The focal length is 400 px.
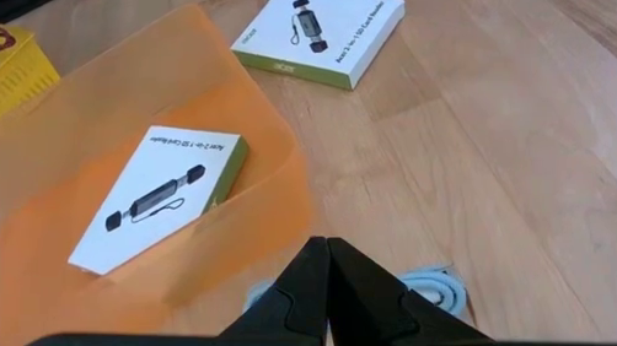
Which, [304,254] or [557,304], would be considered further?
[557,304]

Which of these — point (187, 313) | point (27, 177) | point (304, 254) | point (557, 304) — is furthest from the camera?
point (27, 177)

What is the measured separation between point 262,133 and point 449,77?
133 mm

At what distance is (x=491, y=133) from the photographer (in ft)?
0.794

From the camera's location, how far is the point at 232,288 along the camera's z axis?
0.227m

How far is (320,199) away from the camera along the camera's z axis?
246 mm

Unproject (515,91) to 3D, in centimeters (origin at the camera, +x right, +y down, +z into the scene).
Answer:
(12.6, -5.0, 25.4)

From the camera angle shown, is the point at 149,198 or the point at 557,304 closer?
the point at 557,304

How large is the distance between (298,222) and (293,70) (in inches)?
5.31

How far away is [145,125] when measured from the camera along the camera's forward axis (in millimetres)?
332

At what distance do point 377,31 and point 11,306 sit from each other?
0.329m

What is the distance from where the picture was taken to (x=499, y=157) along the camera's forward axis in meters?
0.232

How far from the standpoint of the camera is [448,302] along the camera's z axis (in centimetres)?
19.0

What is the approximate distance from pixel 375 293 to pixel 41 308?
0.274 m

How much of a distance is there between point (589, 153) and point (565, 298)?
8.3 centimetres

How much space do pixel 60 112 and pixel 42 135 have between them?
1.00 inches

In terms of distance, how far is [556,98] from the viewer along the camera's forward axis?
24.4 centimetres

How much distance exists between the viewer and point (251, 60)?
1.085 feet

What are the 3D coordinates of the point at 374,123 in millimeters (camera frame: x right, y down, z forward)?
(43, -33, 269)

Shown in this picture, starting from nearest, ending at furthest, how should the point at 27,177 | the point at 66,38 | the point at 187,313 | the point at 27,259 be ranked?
the point at 187,313
the point at 27,259
the point at 27,177
the point at 66,38

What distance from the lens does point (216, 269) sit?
21.7cm

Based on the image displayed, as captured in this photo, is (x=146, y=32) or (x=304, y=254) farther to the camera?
(x=146, y=32)

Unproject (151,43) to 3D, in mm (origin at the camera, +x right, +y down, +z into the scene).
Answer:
(-118, -97, 294)
